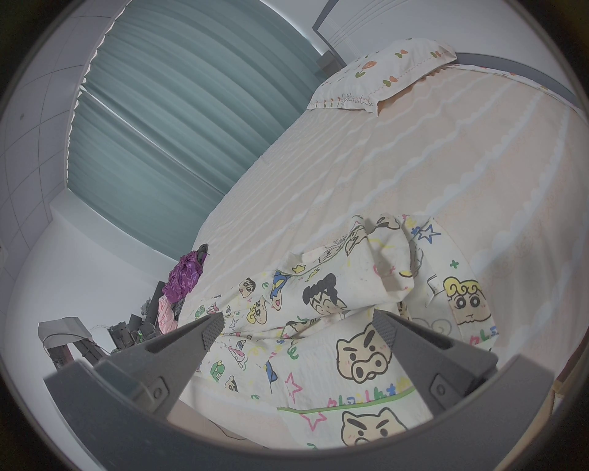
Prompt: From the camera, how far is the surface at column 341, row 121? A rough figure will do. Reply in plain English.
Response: The surface at column 341, row 121 has a depth from the camera of 43 cm.

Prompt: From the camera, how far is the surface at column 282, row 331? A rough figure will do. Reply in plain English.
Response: The surface at column 282, row 331 has a depth from the camera of 18 cm.

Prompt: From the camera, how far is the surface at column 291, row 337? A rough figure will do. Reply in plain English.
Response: The surface at column 291, row 337 has a depth from the camera of 17 cm.

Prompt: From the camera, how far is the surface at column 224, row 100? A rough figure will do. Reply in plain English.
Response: The surface at column 224, row 100 has a depth from the camera of 105 cm.

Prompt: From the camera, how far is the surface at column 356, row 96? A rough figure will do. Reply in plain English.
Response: The surface at column 356, row 96 has a depth from the camera of 34 cm.

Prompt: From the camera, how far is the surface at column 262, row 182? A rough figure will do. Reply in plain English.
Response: The surface at column 262, row 182 has a depth from the camera of 66 cm.

